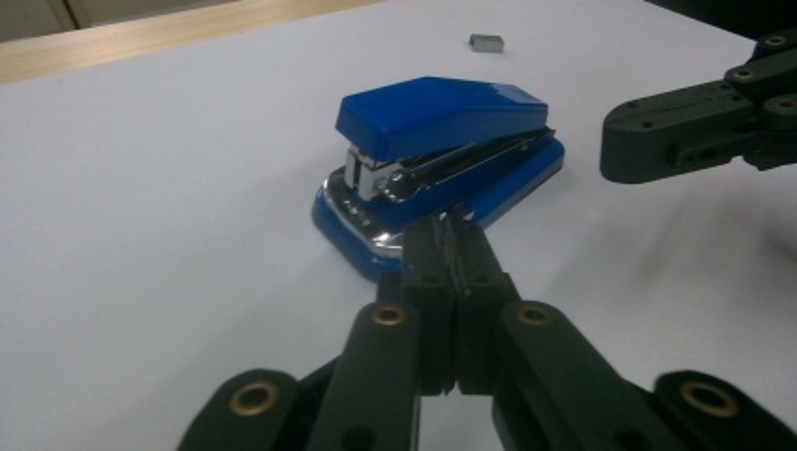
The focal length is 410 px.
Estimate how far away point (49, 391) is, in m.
0.12
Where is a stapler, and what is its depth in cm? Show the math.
Location: (467, 166)
Opposite edges: (313, 213), (535, 100)
Apparent size = sqrt((535 - 313)^2 + (213 - 100)^2) = 249 px
Real size ≈ 11.2 cm
Depth = focal length * real size / apparent size = 410 * 11.2 / 249 = 18.4 cm
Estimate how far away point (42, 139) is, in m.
0.19
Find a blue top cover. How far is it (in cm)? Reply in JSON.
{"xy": [414, 117], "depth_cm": 13.4}
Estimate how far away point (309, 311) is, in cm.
14.7
